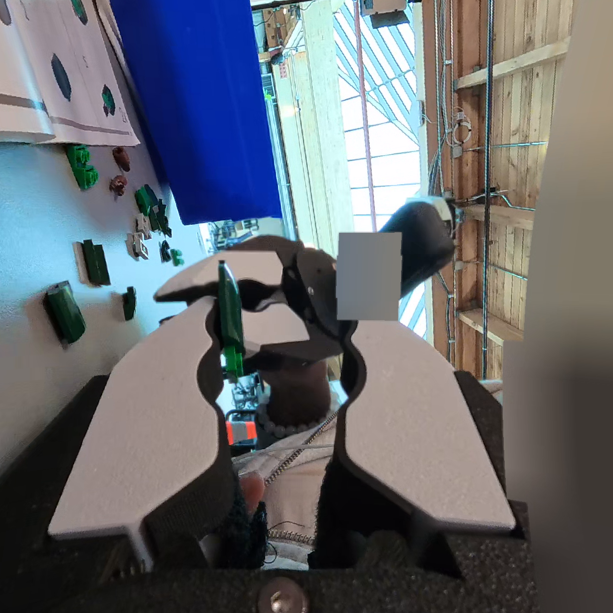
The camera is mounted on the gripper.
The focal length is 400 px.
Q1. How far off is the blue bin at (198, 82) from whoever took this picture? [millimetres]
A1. 342

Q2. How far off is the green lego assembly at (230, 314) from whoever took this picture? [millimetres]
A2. 120

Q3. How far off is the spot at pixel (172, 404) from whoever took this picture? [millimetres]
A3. 82

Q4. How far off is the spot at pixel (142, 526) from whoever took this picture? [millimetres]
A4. 59

